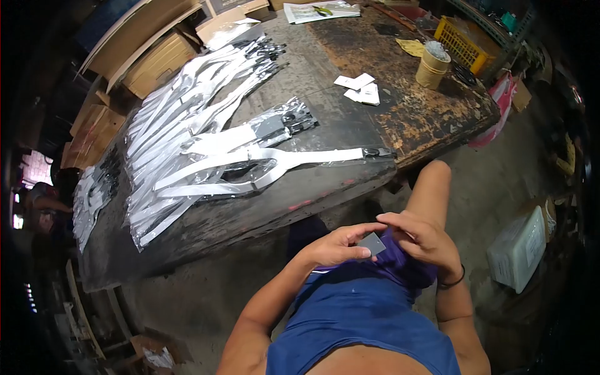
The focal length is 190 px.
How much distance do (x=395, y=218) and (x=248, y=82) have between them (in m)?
0.570

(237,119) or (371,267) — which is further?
(237,119)

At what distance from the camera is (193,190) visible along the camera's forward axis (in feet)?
1.459

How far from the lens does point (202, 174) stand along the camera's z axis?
448 millimetres

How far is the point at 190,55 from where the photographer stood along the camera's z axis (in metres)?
0.592

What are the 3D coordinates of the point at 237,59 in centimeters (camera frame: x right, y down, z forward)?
(-23.0, -46.7, 53.9)

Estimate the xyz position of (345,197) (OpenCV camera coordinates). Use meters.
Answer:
(0.102, 0.014, 0.445)

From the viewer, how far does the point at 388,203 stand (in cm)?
115.6

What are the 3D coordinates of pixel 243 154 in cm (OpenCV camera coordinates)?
(-14.0, -8.8, 44.2)

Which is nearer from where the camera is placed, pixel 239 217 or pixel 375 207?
pixel 239 217

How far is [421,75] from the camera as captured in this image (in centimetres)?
42.1

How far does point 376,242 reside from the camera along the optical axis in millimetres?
320

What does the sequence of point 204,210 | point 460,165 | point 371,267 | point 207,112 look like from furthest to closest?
point 460,165 > point 207,112 > point 204,210 > point 371,267

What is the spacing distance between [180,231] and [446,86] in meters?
0.965

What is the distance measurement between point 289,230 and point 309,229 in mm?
123

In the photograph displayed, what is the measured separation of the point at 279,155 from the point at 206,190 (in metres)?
0.204

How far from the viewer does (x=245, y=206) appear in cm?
44.9

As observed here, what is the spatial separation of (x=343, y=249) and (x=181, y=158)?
470mm

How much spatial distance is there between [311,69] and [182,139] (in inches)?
18.15

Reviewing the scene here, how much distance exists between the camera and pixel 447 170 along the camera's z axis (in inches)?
15.46

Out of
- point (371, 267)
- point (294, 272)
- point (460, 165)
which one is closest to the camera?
point (294, 272)

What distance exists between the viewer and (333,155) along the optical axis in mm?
438
